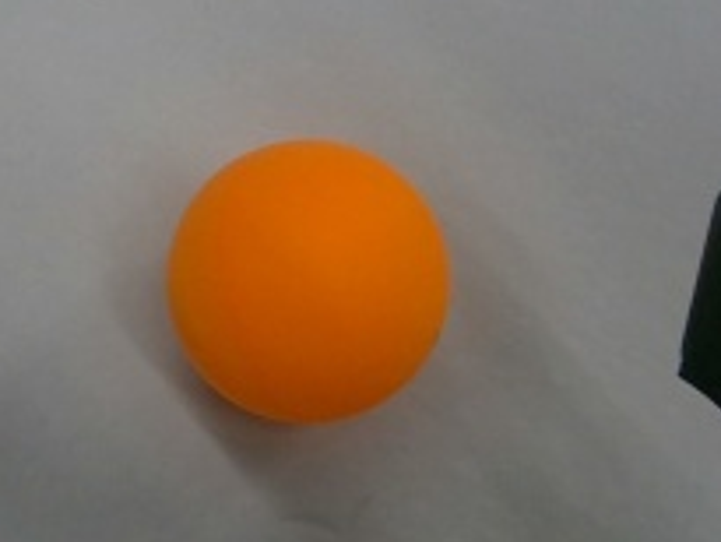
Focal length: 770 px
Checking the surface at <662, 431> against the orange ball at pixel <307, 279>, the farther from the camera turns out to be the surface at <662, 431>.
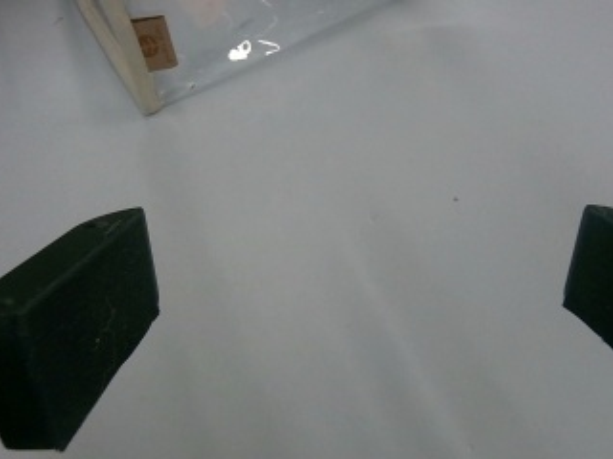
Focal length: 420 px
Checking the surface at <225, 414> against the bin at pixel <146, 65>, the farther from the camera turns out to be the bin at pixel <146, 65>.
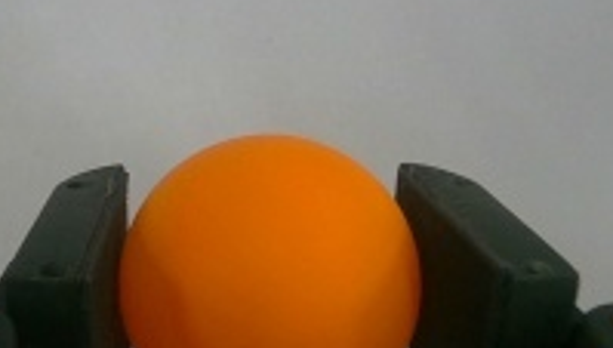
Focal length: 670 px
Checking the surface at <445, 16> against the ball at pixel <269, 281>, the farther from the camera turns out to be the surface at <445, 16>.
